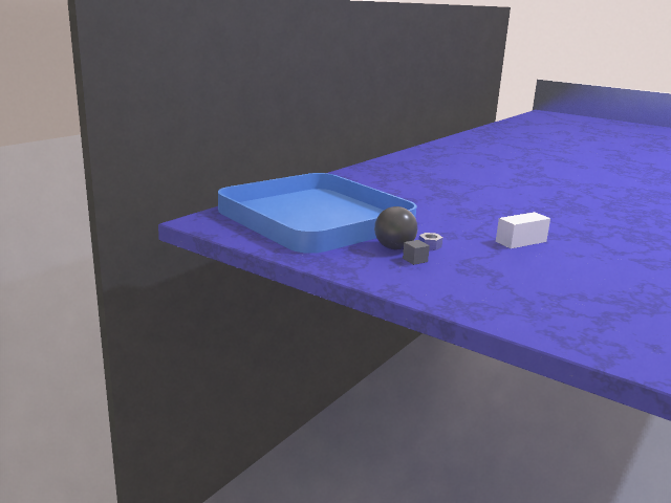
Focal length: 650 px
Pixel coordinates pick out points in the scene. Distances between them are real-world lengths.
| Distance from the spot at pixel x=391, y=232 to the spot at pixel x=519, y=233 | 21.7 centimetres |
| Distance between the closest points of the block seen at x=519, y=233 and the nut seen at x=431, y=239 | 10.1 centimetres |
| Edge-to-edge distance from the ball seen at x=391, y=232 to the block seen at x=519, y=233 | 14.4 centimetres |
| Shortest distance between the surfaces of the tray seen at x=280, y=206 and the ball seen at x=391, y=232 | 1.6 centimetres |
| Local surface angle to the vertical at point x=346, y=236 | 0 deg |
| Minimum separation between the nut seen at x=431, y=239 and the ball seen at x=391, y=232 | 1.3 centimetres |
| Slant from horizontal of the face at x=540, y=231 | 90 deg |
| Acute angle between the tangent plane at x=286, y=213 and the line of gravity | 90 deg |
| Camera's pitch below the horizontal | 21 deg |
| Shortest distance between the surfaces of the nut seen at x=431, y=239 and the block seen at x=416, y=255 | 3.3 centimetres |
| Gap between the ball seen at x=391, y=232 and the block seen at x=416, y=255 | 0.9 centimetres |
